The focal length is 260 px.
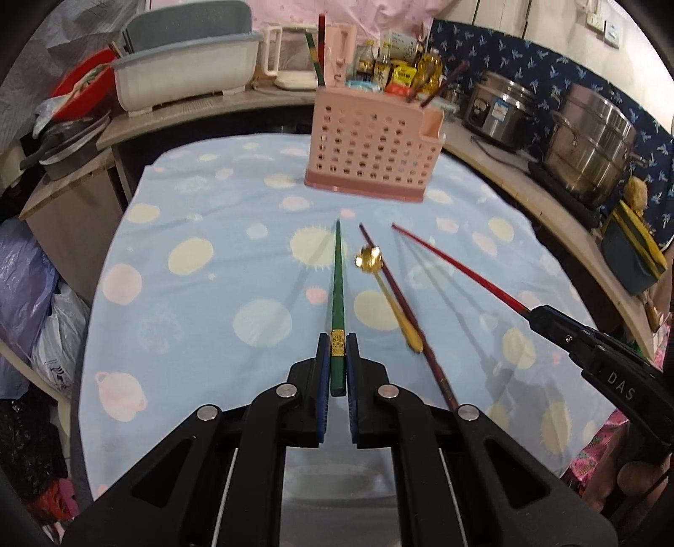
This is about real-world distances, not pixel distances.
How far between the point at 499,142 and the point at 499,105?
0.140 metres

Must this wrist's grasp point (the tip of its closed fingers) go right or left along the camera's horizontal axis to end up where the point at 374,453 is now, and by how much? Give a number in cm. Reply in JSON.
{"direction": "right", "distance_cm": 2.6}

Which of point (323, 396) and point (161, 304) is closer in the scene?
point (323, 396)

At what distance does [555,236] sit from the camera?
42.2 centimetres

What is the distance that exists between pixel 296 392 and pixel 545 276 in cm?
42.6

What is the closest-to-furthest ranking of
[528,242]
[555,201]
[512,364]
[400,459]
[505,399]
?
1. [400,459]
2. [505,399]
3. [512,364]
4. [528,242]
5. [555,201]

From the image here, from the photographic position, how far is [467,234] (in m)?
0.345

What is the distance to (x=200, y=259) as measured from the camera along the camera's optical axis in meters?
0.238

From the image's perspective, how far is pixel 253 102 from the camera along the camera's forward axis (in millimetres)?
487

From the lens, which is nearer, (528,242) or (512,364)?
(512,364)

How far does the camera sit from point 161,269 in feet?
0.720

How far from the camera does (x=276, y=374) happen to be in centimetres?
18.0

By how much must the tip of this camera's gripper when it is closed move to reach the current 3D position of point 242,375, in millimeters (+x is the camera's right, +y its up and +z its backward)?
(-71, -41, -43)

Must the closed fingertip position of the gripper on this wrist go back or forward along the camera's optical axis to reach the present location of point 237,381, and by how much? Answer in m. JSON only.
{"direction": "forward", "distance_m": 0.039}

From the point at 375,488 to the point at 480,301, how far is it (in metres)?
0.219

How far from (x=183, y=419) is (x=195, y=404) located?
1.6 centimetres

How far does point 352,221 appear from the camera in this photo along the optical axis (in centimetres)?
31.6

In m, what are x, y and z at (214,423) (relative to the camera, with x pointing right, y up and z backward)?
(-0.036, -0.044, -0.061)

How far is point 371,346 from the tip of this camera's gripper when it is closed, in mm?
87

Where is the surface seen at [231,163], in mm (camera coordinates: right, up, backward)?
(-177, 182, -379)

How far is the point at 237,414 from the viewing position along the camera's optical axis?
71 mm

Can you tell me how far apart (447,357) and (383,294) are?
8.6cm

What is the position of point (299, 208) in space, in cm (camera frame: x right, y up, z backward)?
(-4.8, 8.1, -31.6)

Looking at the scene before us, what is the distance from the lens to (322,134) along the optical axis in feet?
0.991

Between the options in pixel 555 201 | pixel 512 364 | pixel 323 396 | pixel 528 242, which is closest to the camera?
pixel 323 396

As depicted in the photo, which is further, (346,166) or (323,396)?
(346,166)

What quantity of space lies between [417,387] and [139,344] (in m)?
0.235
